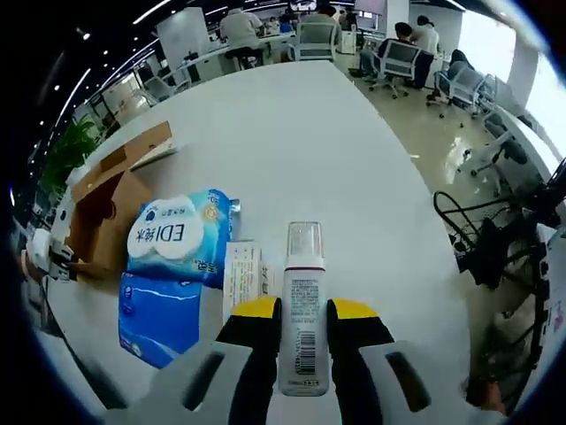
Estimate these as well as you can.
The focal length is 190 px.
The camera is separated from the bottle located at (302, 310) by 0.094 metres.
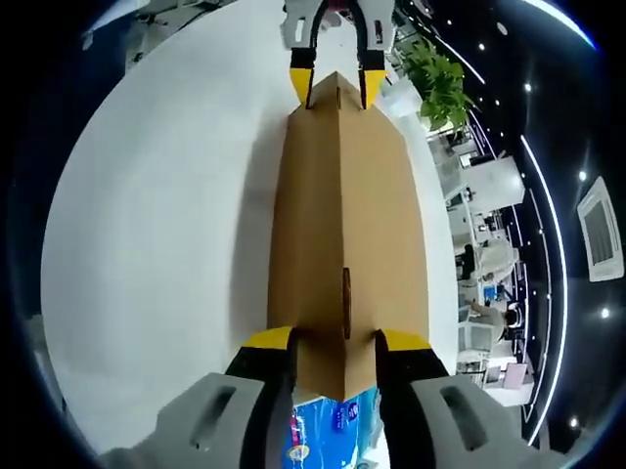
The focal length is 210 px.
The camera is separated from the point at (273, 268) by 0.176 metres.
